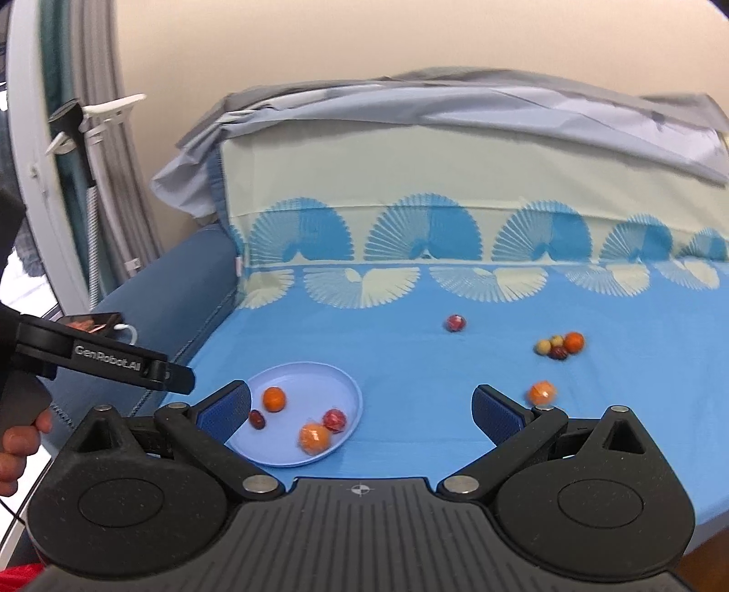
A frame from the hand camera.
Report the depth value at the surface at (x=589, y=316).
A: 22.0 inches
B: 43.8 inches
A

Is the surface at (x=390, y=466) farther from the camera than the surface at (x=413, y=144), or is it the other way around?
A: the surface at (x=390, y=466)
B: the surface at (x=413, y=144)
B

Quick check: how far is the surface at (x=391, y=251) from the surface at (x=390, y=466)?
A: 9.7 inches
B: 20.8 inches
B

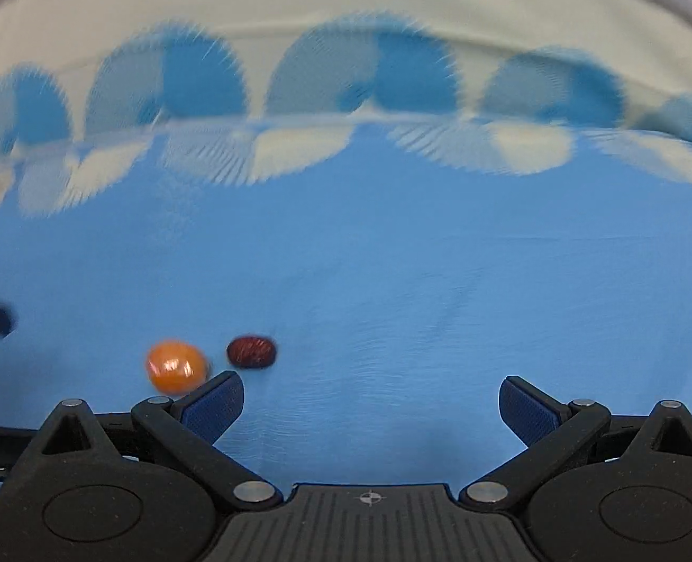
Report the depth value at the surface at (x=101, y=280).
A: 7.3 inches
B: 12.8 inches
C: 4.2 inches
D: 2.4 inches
B

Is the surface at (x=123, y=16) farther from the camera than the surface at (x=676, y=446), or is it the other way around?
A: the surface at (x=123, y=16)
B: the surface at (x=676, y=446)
A

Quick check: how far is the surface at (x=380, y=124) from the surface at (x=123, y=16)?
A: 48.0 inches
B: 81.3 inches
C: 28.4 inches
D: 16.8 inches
D

